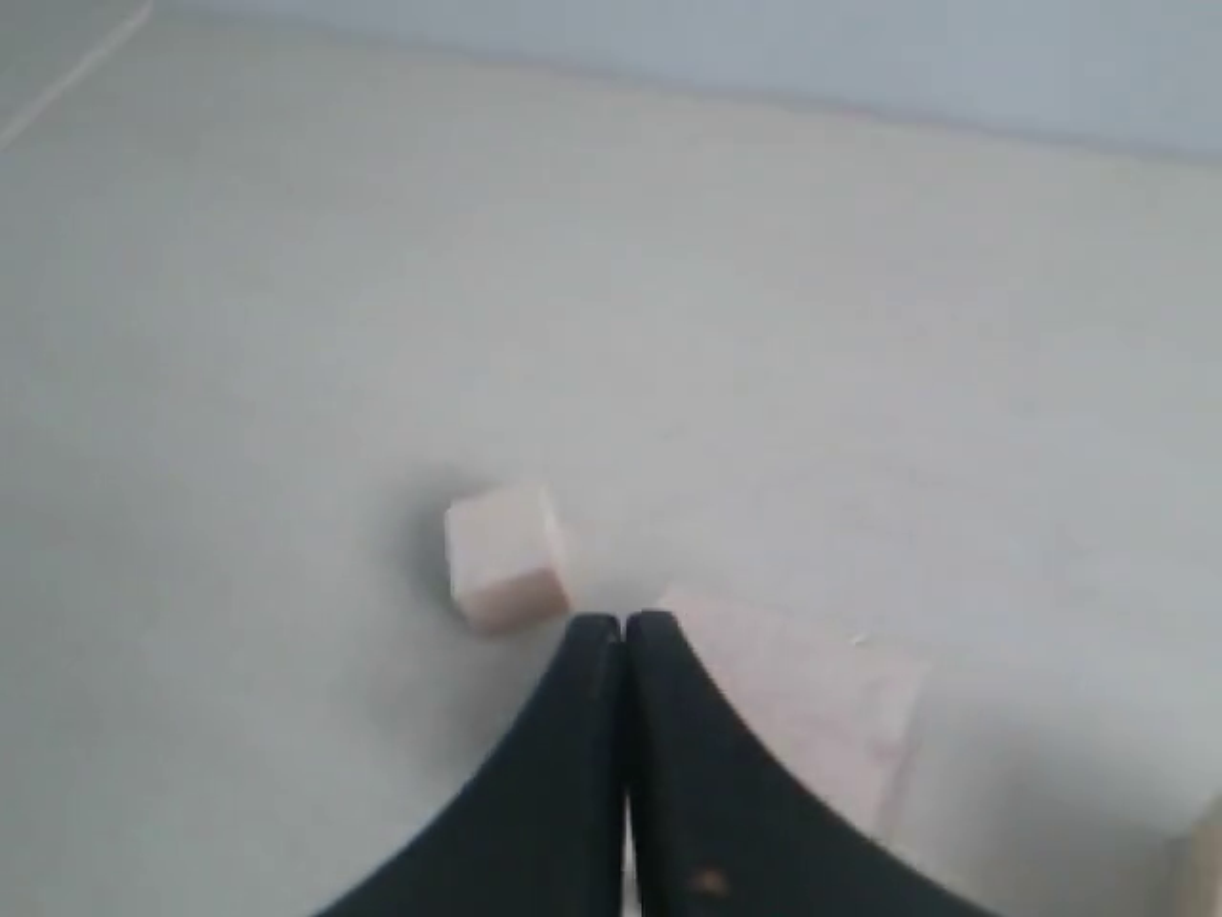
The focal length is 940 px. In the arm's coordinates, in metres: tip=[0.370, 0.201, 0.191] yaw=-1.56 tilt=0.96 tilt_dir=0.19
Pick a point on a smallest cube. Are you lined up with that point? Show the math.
Smallest cube: at (506, 554)
Where the gripper would land if lowered vertically: (769, 902)
Gap right in the image ~ -0.086 m
Gap up in the image ~ 0.116 m
Image right, in the arm's axes = (cos(yaw), sin(yaw)) = (cos(-1.56), sin(-1.56)) = (0.011, -1.000)
Image up, in the arm's axes = (-sin(yaw), cos(yaw)) = (1.000, 0.011)
Move = gap right * image right + gap up * image up = -0.086 * (0.011, -1.000) + 0.116 * (1.000, 0.011) = (0.115, 0.087) m
Target = tip + move = (0.370, 0.201) + (0.115, 0.087) = (0.485, 0.288) m
Distance to move = sqrt(0.115**2 + 0.087**2) = 0.144 m
Lined up (within 0.02 m)? 0.144 >= 0.02, so no
